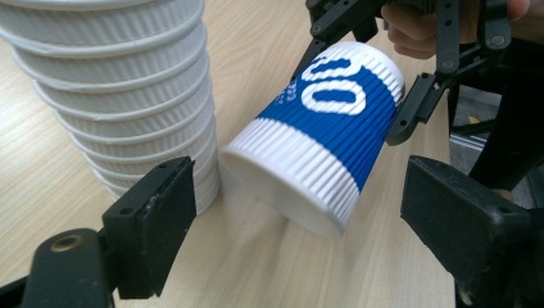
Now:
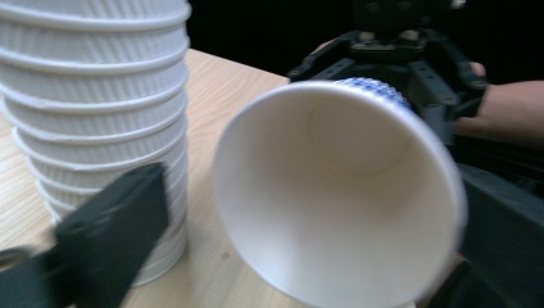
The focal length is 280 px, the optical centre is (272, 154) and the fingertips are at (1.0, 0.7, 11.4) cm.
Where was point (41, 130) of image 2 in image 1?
[54, 79]
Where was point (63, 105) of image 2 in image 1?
[68, 50]
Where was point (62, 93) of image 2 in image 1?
[63, 36]
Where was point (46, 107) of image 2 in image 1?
[52, 52]
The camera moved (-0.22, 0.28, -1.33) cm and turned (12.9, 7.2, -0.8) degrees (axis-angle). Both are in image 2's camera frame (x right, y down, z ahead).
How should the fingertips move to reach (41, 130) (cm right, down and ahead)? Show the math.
Match in image 1: (54, 79)
Lens distortion: small
With the camera's turn undone = (54, 79) rotated by (-12.9, -7.2, 0.8) degrees = (2, 136)
Disparity in x = 2 − 41 = -39 px
Pixels from centre = 2 − 272 = -270 px
Depth = (focal length × move right − pixels from centre × move ahead) / disparity = (280 × (-0.22) − (-270) × (-1.33)) / (-39) = (-61.6 − 359.1) / (-39) = -420.7 / (-39) = 10.8 cm
Right of the camera = (x − centre x) × depth / focal length = (41 − 272) × 10.8 / 280 = -8.9 cm
Down from the camera = (y − centre y) × depth / focal length = (130 − 154) × 10.8 / 280 = -0.9 cm
From the fingertips = (right, down, depth) − fingertips = (-8.9, -0.9, 10.8) − (1.0, 0.7, 11.4) = (-9.9, -1.6, -0.6) cm
Between the fingers? no
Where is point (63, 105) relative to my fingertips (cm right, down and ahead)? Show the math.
Match in image 1: (68, 50)
Lens distortion: small
With the camera's turn undone = (68, 50) rotated by (-12.9, -7.2, 0.8) degrees = (25, 107)
Disparity in x = 25 − 63 = -38 px
Pixels from centre = 25 − 272 = -247 px
Depth = (focal length × move right − pixels from centre × move ahead) / disparity = (280 × (-0.22) − (-247) × (-1.33)) / (-38) = (-61.6 − 328.51) / (-38) = -390.11 / (-38) = 10.3 cm
Right of the camera = (x − centre x) × depth / focal length = (63 − 272) × 10.3 / 280 = -7.7 cm
Down from the camera = (y − centre y) × depth / focal length = (105 − 154) × 10.3 / 280 = -1.8 cm
From the fingertips = (right, down, depth) − fingertips = (-7.7, -1.8, 10.3) − (1.0, 0.7, 11.4) = (-8.7, -2.5, -1.1) cm
Between the fingers? no
